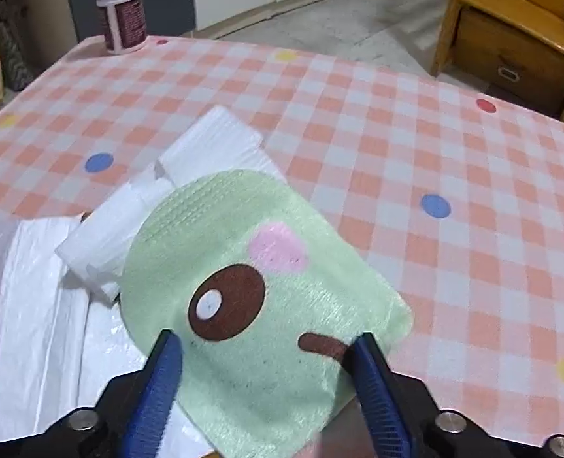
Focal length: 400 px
Does the gap between the lens and the checked tablecloth at (457,166) exceed 10 centimetres? -> yes
Depth reading at the spot at pixel (72,10)? Give it in cm. Digits only. -> 75.1
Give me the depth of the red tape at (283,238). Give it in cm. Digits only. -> not in the image
